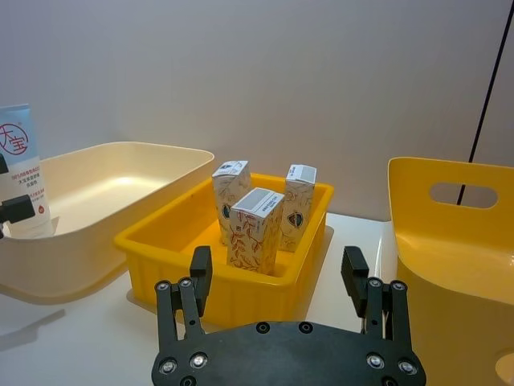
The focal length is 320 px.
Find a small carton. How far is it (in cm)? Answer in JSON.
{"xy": [300, 180], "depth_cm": 36.8}
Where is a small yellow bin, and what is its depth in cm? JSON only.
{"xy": [281, 295], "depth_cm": 25.1}
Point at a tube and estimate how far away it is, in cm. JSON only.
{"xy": [22, 180], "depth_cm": 38.6}
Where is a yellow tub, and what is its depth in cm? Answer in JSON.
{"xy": [455, 249], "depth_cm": 42.5}
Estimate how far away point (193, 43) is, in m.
0.52
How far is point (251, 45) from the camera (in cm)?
48.3
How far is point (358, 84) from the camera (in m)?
0.45
